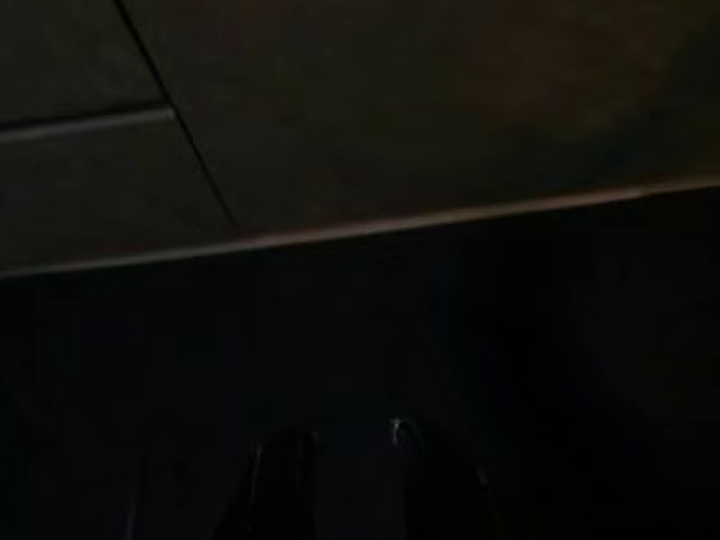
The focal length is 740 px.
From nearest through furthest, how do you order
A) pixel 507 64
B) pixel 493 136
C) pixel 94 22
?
pixel 94 22
pixel 507 64
pixel 493 136

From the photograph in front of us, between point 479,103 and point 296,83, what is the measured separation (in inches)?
4.74

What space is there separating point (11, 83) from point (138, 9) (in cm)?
8.5

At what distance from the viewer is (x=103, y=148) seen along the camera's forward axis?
17.09 inches

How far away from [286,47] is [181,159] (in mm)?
143

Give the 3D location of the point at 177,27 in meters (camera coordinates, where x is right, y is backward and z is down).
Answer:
(-0.081, -0.325, -0.107)

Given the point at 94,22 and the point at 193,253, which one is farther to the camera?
the point at 193,253

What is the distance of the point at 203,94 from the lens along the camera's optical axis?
38.9cm

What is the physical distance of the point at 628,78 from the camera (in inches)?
17.66

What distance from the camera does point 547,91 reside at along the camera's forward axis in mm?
449

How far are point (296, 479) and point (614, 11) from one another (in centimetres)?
34.9

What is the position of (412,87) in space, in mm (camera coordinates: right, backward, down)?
(29, -419, -102)

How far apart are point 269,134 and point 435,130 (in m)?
0.111

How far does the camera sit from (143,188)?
509 mm

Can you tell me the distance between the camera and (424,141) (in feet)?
1.651

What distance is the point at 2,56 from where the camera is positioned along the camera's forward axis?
322 millimetres

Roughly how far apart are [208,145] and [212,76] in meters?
0.087

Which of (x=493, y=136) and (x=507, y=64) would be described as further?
(x=493, y=136)

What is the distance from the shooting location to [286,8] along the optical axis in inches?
12.72

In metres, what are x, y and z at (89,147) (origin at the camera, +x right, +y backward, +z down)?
(-0.160, -0.428, -0.073)

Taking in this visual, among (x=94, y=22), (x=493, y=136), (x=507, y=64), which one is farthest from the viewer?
(x=493, y=136)

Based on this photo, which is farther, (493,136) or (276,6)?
(493,136)

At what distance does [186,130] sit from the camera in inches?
17.06
